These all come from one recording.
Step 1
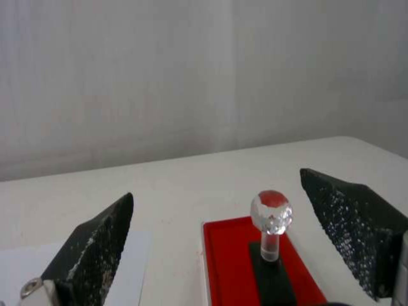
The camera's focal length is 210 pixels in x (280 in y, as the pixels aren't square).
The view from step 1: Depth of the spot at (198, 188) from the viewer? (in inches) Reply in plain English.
Roughly 13.8 inches.
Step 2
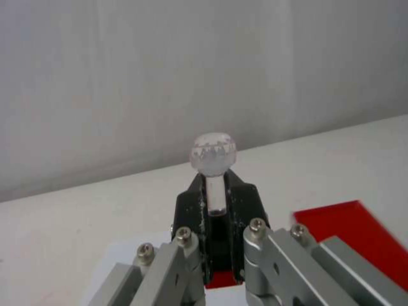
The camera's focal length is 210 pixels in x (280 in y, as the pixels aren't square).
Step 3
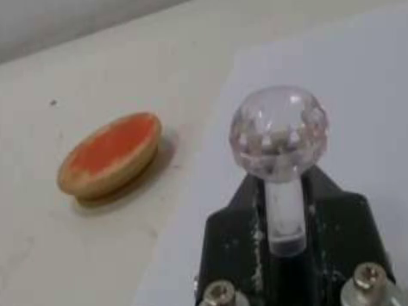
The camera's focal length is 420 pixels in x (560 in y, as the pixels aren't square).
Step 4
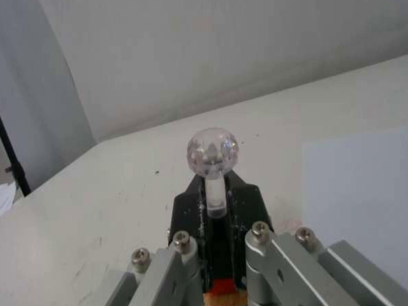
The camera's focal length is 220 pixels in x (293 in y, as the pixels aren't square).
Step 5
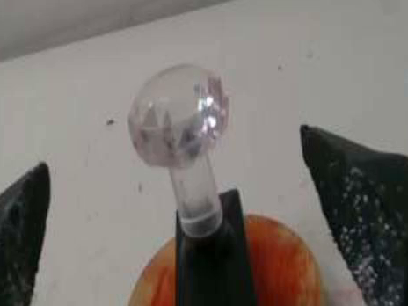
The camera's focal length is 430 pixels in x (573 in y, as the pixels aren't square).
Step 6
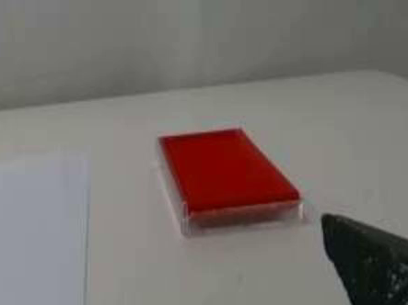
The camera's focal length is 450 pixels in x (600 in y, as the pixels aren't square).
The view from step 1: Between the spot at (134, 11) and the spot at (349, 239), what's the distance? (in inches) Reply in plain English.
~17.8 inches
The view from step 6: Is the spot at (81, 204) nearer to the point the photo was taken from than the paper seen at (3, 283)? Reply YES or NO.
NO
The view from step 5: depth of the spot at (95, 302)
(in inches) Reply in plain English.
7.4 inches from the camera.
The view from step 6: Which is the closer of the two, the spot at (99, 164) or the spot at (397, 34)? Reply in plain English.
The spot at (99, 164) is closer to the camera.
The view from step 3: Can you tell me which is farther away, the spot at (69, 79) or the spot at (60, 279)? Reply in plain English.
The spot at (69, 79) sits farther back.
